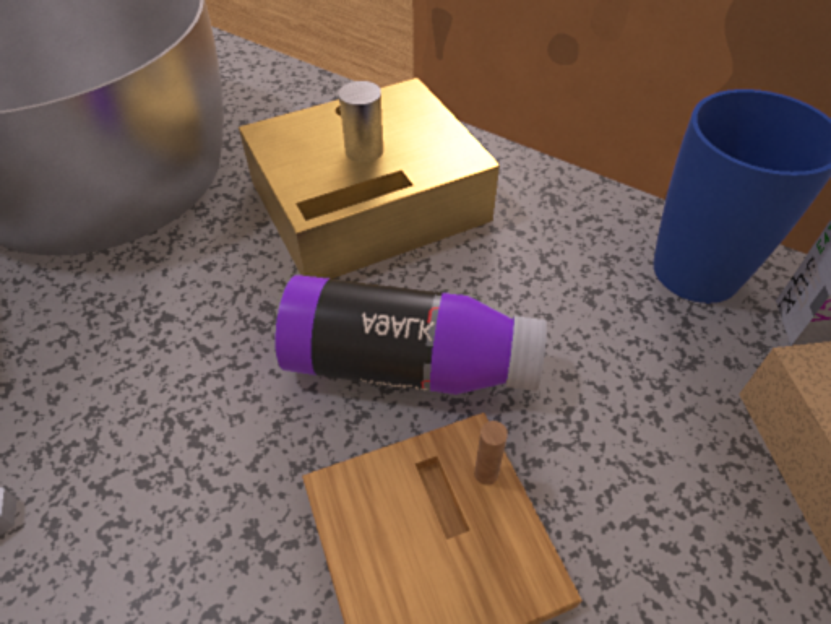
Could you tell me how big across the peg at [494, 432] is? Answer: 0.9 centimetres
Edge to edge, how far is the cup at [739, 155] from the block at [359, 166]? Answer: 8.1 centimetres
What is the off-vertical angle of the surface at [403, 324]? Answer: 68 degrees
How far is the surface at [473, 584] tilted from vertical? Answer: 90 degrees
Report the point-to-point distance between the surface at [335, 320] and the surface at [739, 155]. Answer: 20.6 centimetres
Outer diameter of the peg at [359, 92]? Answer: 2.0 centimetres
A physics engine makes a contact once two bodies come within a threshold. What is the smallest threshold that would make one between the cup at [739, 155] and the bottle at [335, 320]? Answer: 7.8 centimetres
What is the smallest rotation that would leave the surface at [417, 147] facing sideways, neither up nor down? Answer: 90 degrees
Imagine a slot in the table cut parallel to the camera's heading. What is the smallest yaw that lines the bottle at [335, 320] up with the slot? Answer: 80 degrees
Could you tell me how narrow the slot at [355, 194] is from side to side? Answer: 1.4 centimetres
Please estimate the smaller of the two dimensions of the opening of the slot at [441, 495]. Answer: 1.0 centimetres
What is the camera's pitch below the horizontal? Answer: 51 degrees
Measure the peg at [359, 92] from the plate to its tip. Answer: 3.3 centimetres
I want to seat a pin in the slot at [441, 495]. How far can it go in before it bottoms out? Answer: 0.7 centimetres
